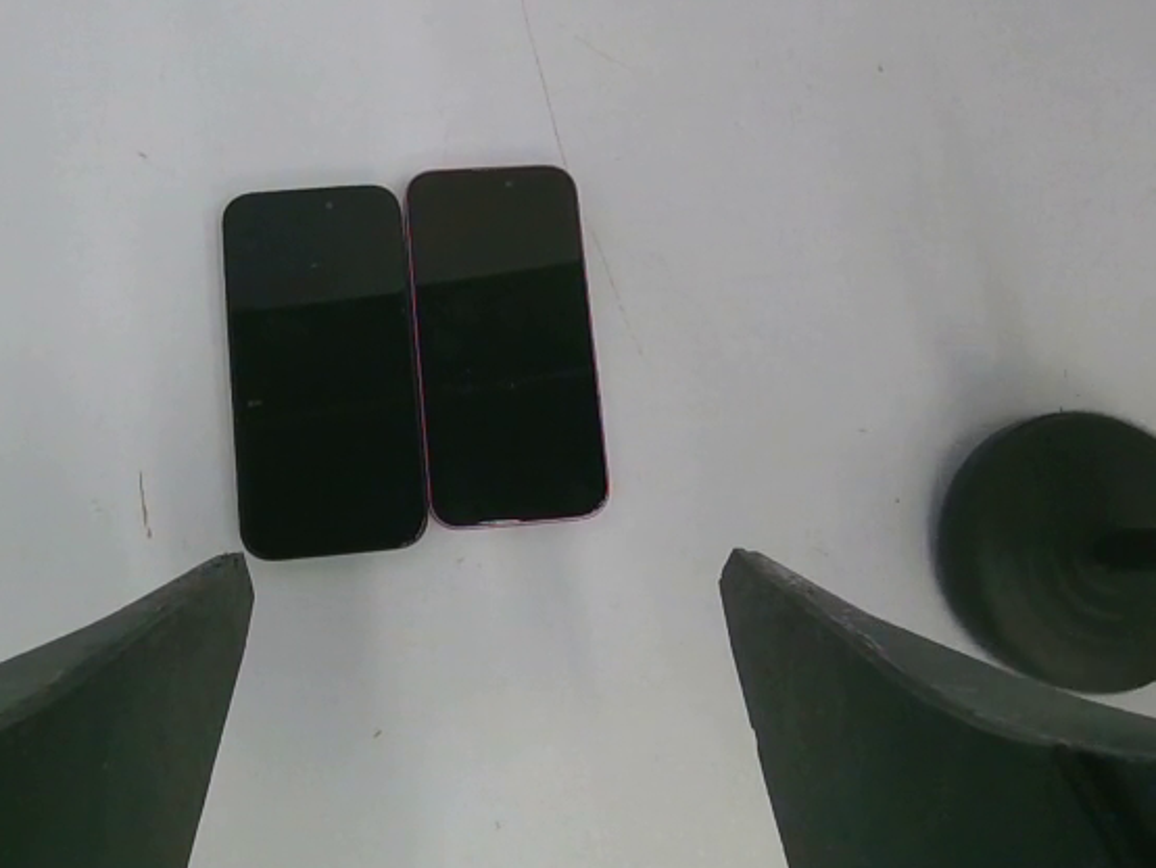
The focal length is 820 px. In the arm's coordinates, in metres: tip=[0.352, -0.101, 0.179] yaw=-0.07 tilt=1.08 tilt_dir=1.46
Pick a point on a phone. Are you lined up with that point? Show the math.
Phone: at (514, 428)
Where the gripper would land if it went straight down: (459, 600)
Offset right in the image ≈ 0.022 m
Offset up in the image ≈ 0.068 m
Image right, in the arm's axes = (cos(yaw), sin(yaw)) = (cos(-0.07), sin(-0.07)) = (0.998, -0.070)
Image up, in the arm's axes = (-sin(yaw), cos(yaw)) = (0.070, 0.998)
Move = offset right · image right + offset up · image up = 0.022 · (0.998, -0.070) + 0.068 · (0.070, 0.998) = (0.027, 0.066) m
New position = tip + move = (0.352, -0.101) + (0.027, 0.066) = (0.379, -0.035) m
Length of the move = √(0.027² + 0.066²) = 0.071 m
Lined up (within 0.02 m)? 0.071 ≥ 0.02, so no
